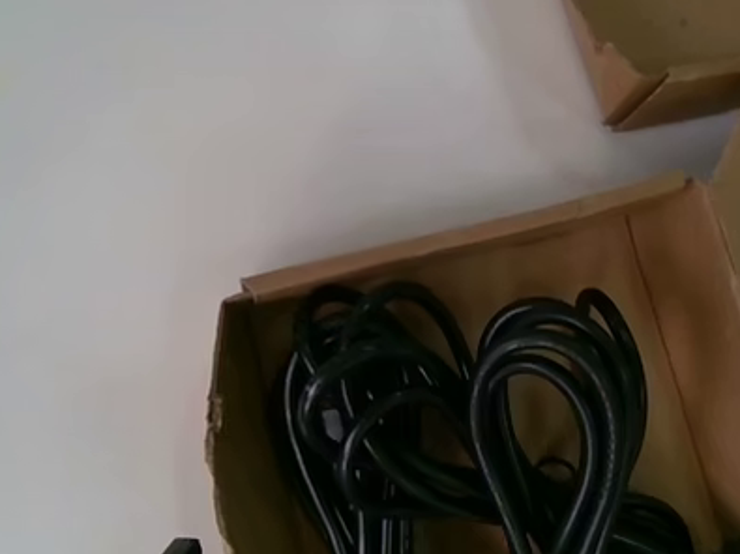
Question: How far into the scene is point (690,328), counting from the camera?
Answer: The estimated depth of point (690,328) from the camera is 0.304 meters.

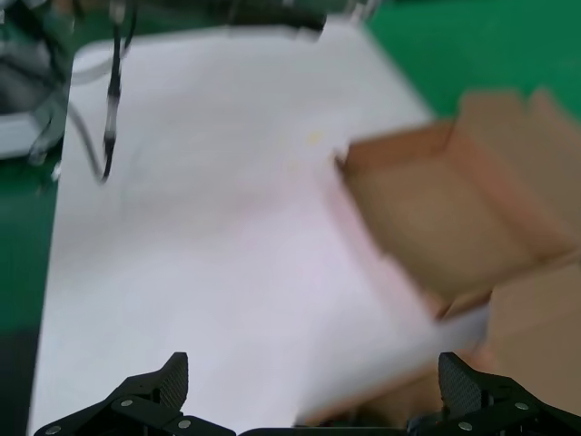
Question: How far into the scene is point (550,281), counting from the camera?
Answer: The estimated depth of point (550,281) from the camera is 0.362 meters.

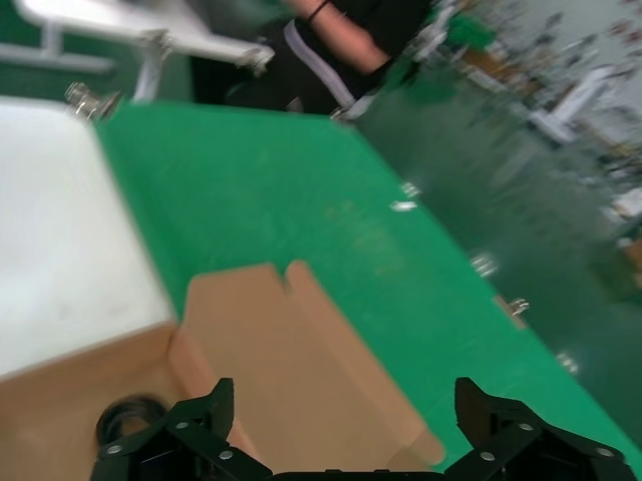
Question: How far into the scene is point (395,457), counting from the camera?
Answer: The estimated depth of point (395,457) from the camera is 0.433 meters.

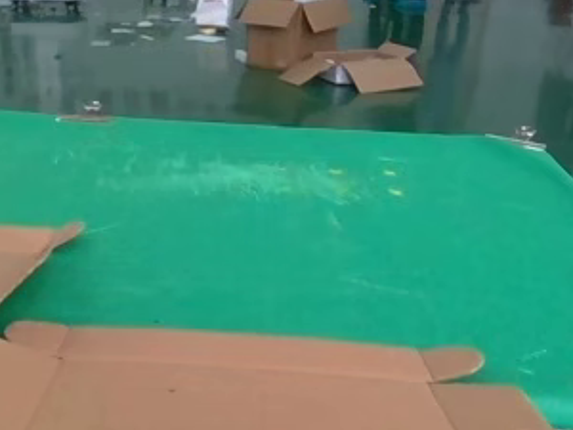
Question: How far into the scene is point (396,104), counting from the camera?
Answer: The estimated depth of point (396,104) from the camera is 3.753 meters.

